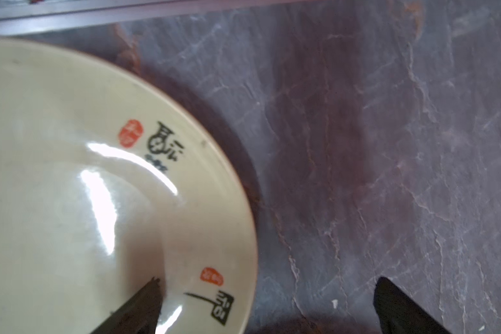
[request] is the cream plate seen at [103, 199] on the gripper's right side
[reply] no
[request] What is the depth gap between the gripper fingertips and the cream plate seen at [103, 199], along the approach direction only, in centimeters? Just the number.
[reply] 1.3
